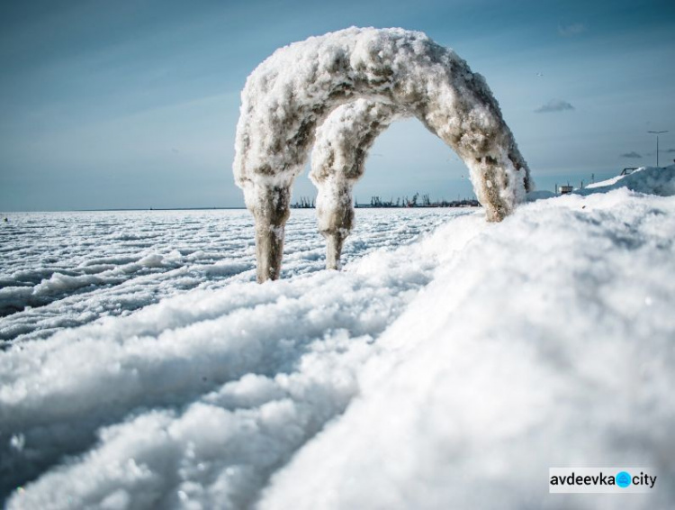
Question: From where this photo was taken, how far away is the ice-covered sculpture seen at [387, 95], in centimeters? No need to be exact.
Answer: 140

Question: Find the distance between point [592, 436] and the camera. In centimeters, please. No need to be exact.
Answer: 44

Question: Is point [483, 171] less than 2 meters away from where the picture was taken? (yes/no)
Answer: Yes.

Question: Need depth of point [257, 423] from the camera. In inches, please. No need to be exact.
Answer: 20

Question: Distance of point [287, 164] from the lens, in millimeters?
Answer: 1511

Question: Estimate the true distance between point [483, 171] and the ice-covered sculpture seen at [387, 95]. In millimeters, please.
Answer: 358

